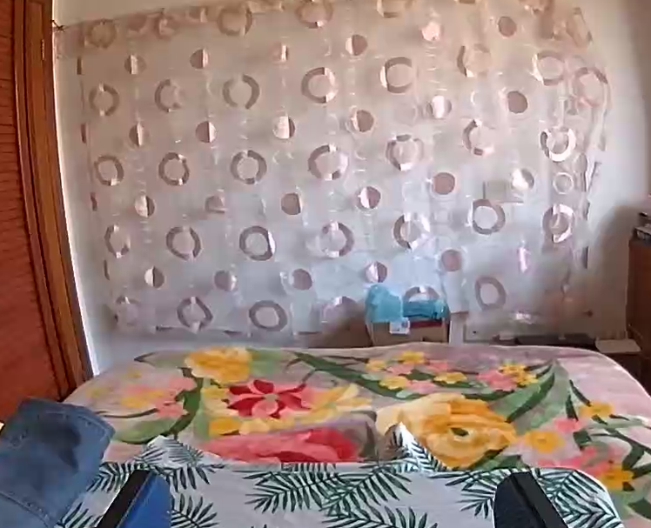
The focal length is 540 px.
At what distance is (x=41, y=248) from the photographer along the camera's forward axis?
1.31m

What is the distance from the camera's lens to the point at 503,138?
205.2cm

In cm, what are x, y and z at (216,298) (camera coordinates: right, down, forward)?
(-46.5, 14.3, 229.2)

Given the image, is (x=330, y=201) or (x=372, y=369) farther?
(x=330, y=201)

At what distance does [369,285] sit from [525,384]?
40.78 inches

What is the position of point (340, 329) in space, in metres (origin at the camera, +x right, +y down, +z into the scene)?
(0.063, 0.272, 2.265)

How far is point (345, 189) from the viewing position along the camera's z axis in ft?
7.12

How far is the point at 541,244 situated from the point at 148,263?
165.1cm

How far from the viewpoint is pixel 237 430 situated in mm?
1128

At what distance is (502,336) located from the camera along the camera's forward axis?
7.026ft

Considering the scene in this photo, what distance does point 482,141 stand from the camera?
2065 millimetres

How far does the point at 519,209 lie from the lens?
2087 mm

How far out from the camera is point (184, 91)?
83.33 inches

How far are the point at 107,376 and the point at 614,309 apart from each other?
196.7cm

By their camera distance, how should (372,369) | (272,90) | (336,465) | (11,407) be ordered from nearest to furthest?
(336,465), (11,407), (372,369), (272,90)

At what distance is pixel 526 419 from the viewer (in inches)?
43.48

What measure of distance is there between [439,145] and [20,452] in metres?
1.92

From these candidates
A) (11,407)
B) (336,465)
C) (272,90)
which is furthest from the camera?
(272,90)

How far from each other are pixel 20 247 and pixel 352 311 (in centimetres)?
137.4

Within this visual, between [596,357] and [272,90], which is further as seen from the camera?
[272,90]

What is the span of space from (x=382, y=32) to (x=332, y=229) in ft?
2.72

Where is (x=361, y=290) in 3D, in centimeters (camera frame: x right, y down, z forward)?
(14.8, 11.0, 224.1)

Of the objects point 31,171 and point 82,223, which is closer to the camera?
point 31,171
